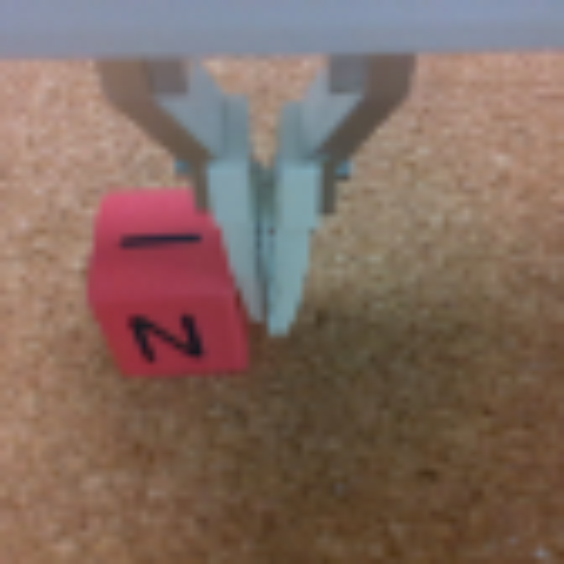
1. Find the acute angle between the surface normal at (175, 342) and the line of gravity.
89 degrees
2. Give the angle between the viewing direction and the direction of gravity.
36 degrees
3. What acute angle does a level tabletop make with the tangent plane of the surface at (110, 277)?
13 degrees
